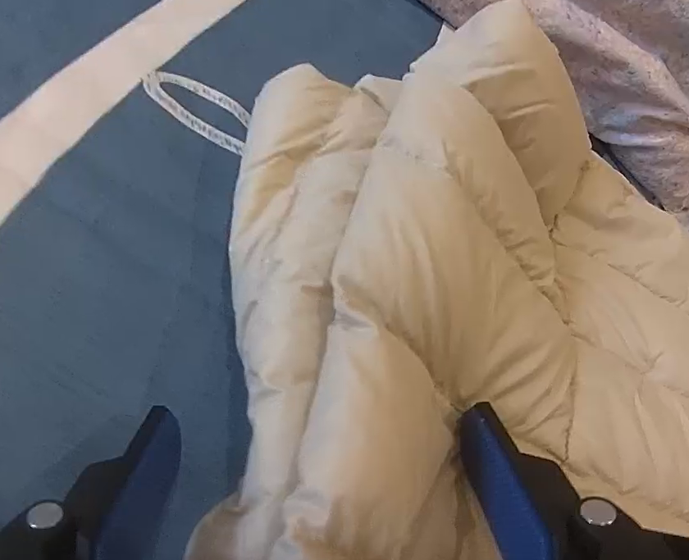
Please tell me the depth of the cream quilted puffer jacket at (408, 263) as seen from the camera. 108 mm
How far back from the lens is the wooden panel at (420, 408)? There isn't a wooden panel in this view.
